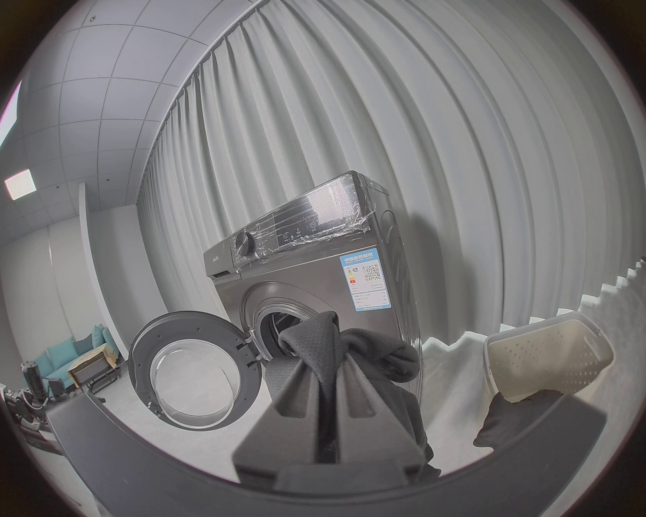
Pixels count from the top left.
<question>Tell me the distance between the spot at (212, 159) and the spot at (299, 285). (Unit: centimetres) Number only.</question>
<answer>137.2</answer>
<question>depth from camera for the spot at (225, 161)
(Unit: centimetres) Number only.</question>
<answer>108.0</answer>
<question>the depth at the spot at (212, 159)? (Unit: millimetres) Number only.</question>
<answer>1103</answer>
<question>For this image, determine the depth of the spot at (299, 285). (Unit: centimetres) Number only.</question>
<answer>36.9</answer>
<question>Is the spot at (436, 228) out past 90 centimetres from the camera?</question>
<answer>no</answer>
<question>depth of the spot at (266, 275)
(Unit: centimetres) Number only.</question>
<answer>40.6</answer>
